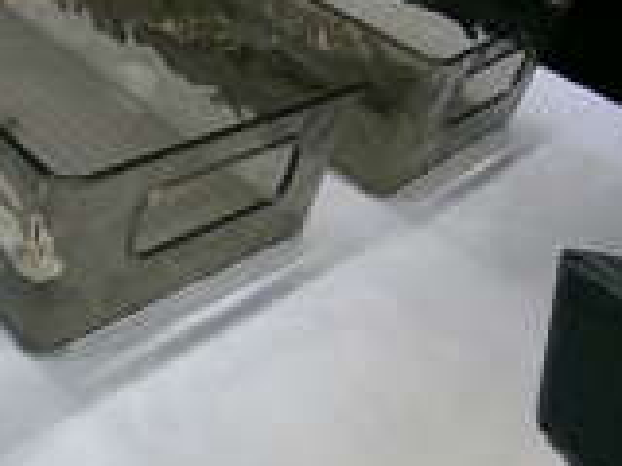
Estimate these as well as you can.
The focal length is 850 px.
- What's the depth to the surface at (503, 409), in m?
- 0.332m
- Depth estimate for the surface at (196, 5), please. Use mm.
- 385mm
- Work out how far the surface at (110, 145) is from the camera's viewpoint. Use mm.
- 392mm
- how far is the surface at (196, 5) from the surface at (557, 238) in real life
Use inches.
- 8.3in
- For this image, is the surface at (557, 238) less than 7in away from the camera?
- No
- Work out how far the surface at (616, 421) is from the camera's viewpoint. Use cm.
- 9.6cm
